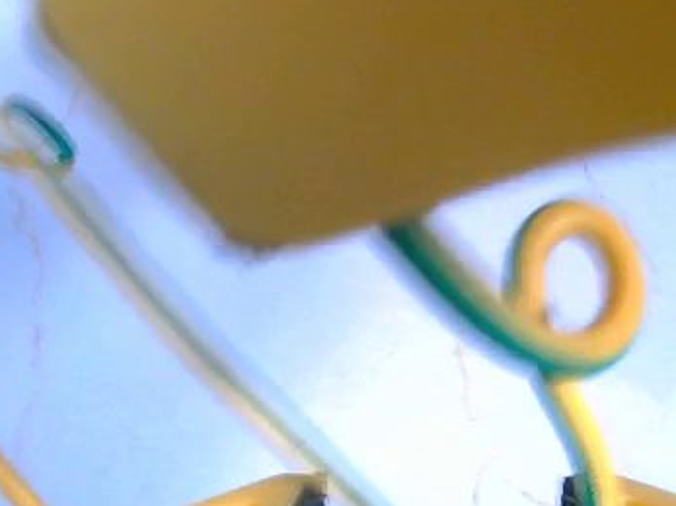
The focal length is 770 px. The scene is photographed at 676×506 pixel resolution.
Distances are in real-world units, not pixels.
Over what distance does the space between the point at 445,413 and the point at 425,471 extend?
24 mm

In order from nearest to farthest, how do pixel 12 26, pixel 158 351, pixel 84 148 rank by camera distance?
1. pixel 158 351
2. pixel 84 148
3. pixel 12 26

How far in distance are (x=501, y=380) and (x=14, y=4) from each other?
1.020 feet

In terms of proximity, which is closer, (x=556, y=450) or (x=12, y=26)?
(x=556, y=450)

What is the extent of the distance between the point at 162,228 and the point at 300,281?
2.55 inches

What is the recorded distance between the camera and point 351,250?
33.8cm

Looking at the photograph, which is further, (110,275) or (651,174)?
(651,174)

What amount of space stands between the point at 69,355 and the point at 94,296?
2.6 centimetres

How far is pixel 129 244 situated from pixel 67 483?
10.0cm

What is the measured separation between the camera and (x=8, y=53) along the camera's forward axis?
15.42 inches

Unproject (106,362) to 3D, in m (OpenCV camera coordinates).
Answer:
(-0.088, 0.042, 0.307)

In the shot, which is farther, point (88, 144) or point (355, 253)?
point (88, 144)

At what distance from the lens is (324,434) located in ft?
0.967

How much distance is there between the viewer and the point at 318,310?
32.2cm

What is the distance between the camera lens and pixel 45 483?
0.283m

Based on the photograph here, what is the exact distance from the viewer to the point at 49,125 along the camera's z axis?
36.9cm

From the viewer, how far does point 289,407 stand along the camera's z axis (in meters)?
0.300

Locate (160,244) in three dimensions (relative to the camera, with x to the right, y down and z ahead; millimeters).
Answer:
(-74, -4, 336)

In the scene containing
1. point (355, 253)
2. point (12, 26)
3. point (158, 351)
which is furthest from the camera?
point (12, 26)

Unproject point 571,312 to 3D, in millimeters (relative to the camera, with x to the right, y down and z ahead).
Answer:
(101, 26, 323)

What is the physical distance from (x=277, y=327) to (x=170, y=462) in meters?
0.065

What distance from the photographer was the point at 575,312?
322 mm

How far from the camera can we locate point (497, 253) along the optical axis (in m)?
0.339
